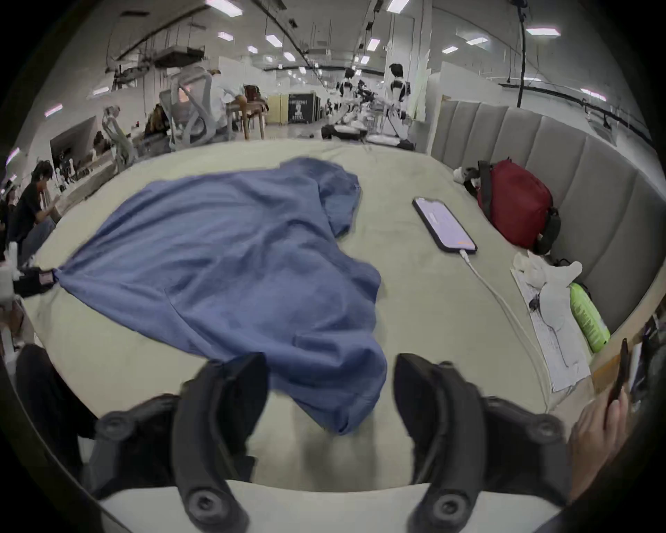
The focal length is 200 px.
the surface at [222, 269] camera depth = 19.4 centimeters
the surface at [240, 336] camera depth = 14.1 centimeters
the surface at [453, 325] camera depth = 17.7 centimeters
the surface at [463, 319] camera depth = 18.2 centimeters
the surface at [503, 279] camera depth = 23.2 centimeters
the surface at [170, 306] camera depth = 15.5 centimeters
